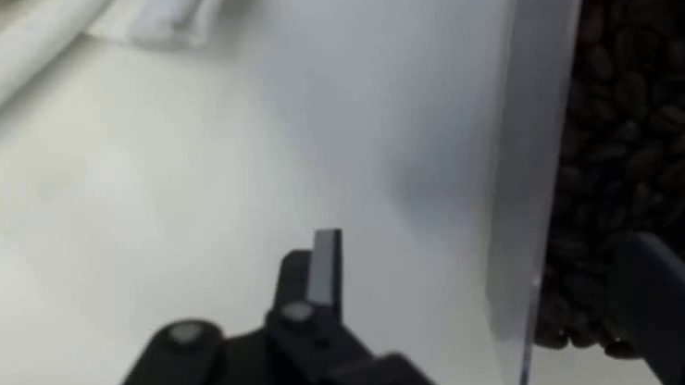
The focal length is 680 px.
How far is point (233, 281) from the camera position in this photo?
0.215 meters

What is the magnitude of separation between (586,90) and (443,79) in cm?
4.3

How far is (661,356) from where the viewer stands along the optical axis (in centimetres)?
14.4

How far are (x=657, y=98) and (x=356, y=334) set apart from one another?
0.116 meters

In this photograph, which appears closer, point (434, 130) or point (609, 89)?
point (609, 89)

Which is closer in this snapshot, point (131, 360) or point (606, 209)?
point (606, 209)

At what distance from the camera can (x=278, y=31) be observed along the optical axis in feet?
0.610

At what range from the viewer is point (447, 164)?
0.202 m

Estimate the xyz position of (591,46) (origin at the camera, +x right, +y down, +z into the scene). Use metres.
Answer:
(0.059, -0.035, 0.161)

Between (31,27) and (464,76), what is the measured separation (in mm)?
114

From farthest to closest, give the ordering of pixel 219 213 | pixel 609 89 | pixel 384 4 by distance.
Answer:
pixel 219 213 > pixel 384 4 > pixel 609 89

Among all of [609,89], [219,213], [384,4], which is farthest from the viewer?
[219,213]

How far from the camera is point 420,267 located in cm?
21.5

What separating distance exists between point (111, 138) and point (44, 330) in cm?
7.1

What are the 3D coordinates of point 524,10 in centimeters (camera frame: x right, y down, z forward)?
(4.8, -4.8, 17.7)

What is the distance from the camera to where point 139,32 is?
16.8 cm

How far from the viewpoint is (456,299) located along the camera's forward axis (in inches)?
8.65

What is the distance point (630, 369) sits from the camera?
23.2cm

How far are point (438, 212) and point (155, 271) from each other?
3.54 inches

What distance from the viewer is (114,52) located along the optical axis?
0.185 m

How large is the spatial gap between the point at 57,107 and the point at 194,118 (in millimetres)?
37

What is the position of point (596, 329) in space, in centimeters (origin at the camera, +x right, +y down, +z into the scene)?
(6.8, 3.7, 18.0)

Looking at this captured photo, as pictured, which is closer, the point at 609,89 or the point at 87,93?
the point at 609,89
